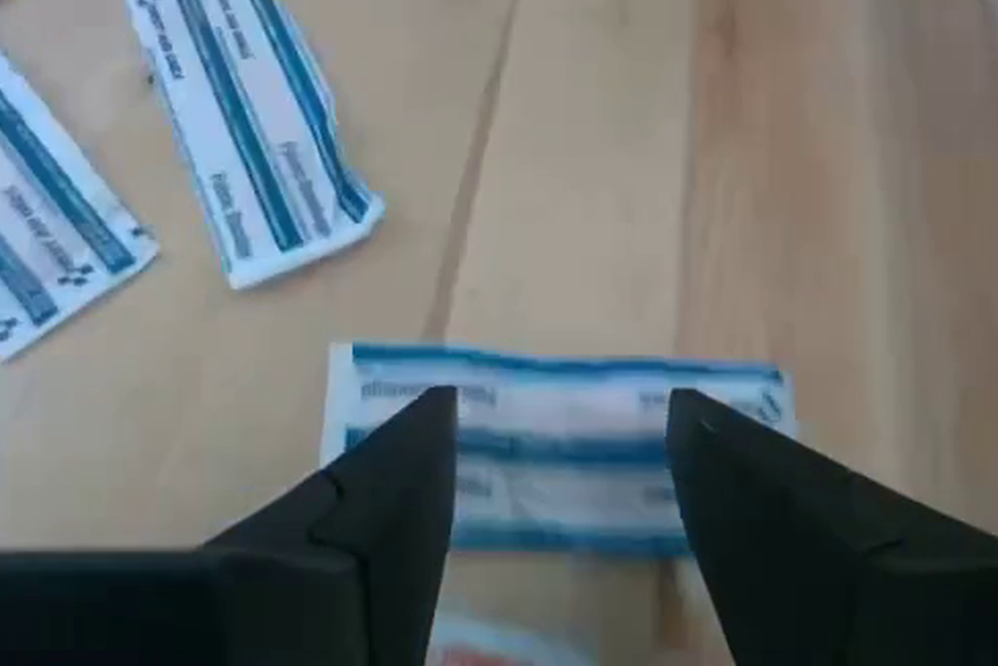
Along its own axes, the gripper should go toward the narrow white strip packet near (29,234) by 10.2 cm to the left and 2.3 cm up.
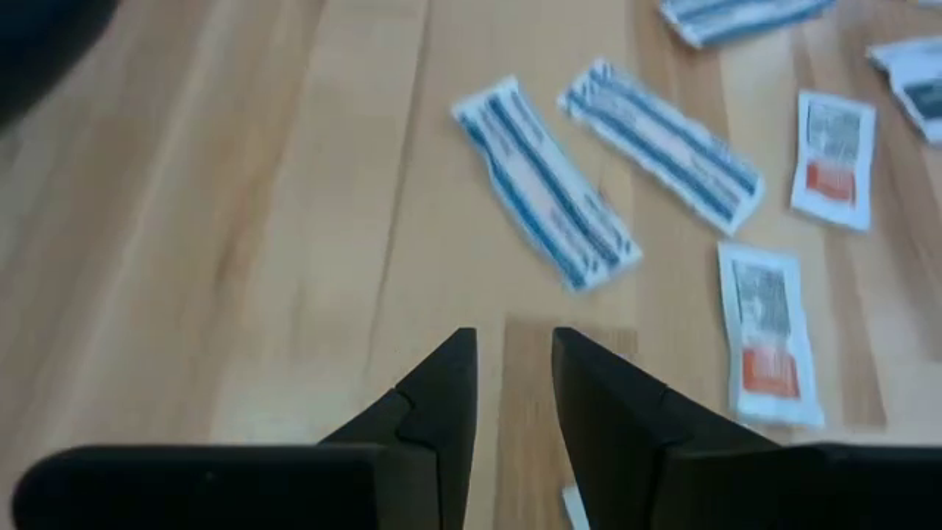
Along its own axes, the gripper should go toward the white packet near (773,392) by 9.4 cm to the right and 4.1 cm down.
